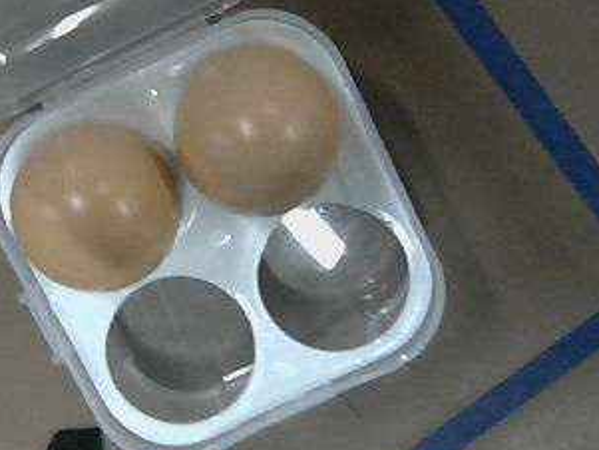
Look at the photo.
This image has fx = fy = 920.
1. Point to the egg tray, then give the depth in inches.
(215, 243), 9 in
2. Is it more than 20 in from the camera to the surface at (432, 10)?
no
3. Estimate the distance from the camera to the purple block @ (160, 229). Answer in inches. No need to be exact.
I don't see any purple block in this image.
